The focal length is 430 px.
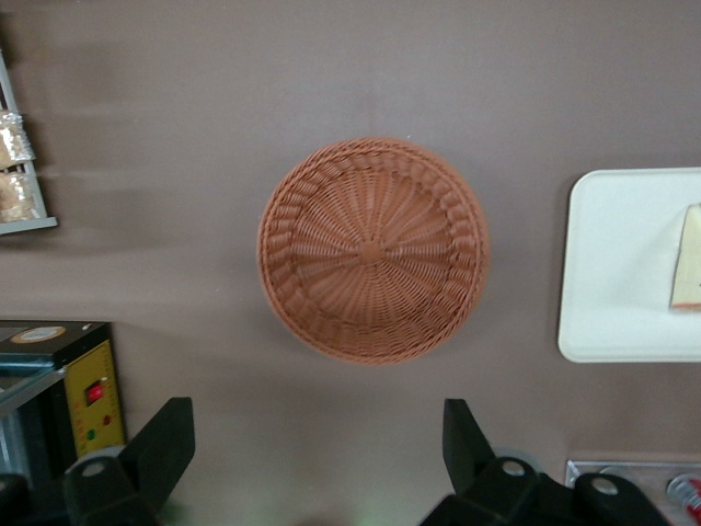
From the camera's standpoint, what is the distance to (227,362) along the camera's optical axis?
64.4cm

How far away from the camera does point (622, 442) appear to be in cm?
63.4

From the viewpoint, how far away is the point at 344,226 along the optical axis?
0.58m

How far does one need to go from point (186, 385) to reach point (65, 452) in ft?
0.55

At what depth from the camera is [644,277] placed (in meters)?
0.58

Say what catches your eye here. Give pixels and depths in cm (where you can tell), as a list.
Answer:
- basket (372,250): 58.2 cm
- sandwich (690,260)
- tray (624,264): 57.4 cm

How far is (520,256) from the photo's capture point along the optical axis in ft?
1.91

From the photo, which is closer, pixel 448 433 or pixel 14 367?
pixel 448 433

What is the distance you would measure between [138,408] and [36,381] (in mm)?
195

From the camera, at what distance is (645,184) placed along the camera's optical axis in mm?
550

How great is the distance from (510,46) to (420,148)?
7.06 inches

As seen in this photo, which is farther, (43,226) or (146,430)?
(43,226)

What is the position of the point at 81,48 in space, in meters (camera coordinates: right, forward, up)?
(-0.358, 0.556, 0.290)

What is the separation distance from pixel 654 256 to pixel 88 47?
0.80m

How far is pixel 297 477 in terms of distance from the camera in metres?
0.68

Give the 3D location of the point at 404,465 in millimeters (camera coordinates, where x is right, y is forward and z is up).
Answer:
(81, 666, -309)

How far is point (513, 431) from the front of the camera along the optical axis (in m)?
0.64

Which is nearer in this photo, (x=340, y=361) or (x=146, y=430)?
(x=146, y=430)
